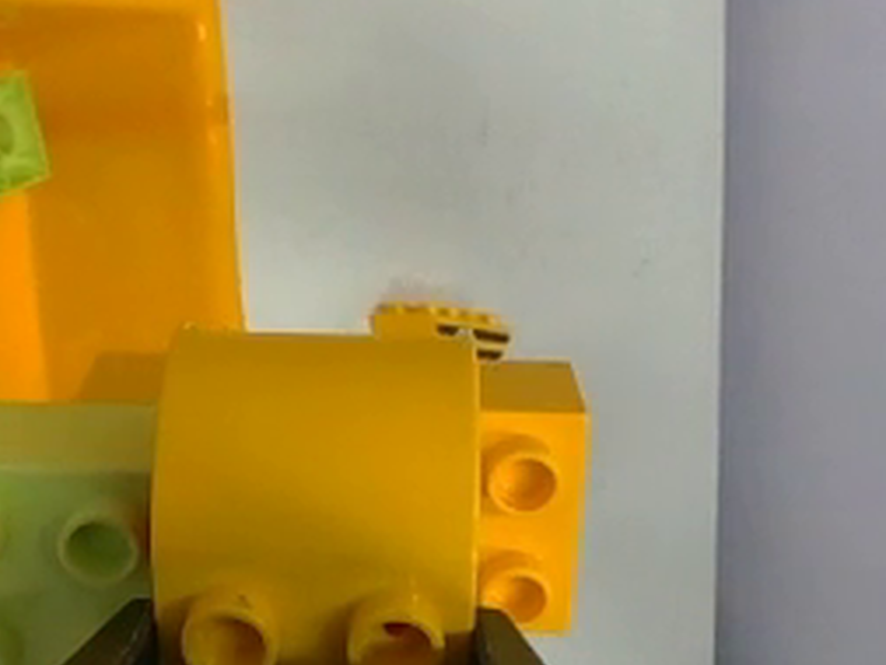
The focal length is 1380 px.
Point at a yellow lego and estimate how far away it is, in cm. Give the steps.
Location: (316, 456)
Edges: (154, 592), (473, 600)
Size in pixels = √((473 − 154)² + (600 − 592)²) = 319 px
Real size ≈ 3.1 cm
Depth = focal length × real size / size in pixels = 1380 × 3.1 / 319 = 13.4 cm
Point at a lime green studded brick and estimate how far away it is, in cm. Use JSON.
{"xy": [19, 491], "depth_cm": 14.1}
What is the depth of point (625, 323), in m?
0.760
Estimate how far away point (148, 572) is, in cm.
14.3
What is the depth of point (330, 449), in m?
0.131
